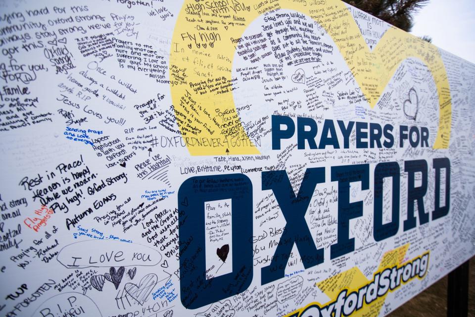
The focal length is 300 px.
What's the biggest dimension of the large drawn heart near (411, 105)? About 6.0 inches
What's the range from the camera to the drawn heart doodle near (142, 288)? About 29.9 inches
